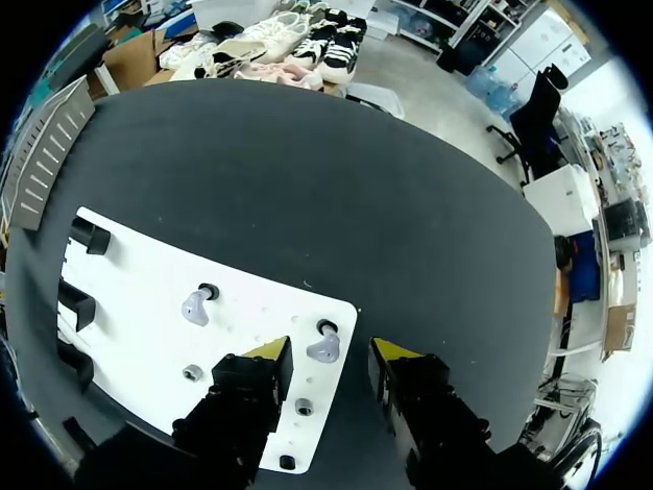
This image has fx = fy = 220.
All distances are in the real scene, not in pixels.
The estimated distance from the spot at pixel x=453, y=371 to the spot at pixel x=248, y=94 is 34.2 cm.
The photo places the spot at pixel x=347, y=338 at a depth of 14.1 cm.
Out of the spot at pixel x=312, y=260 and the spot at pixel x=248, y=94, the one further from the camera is the spot at pixel x=248, y=94.
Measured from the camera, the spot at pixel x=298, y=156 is 17.2 cm away.
